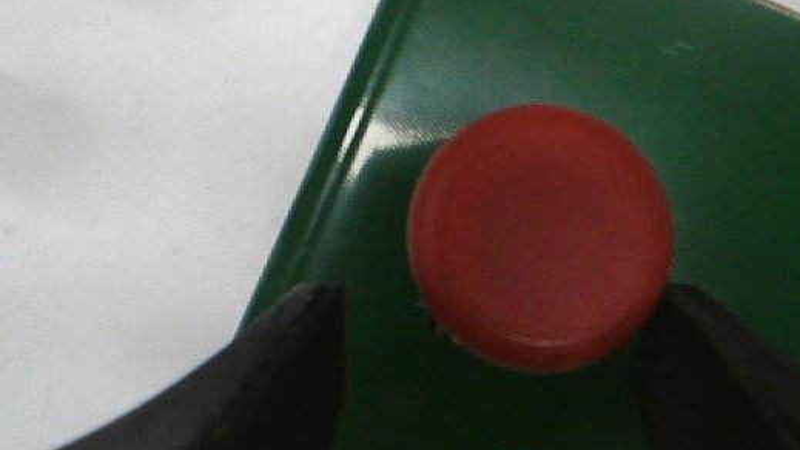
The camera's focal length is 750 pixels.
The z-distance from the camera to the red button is 110 millimetres.
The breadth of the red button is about 39 millimetres.
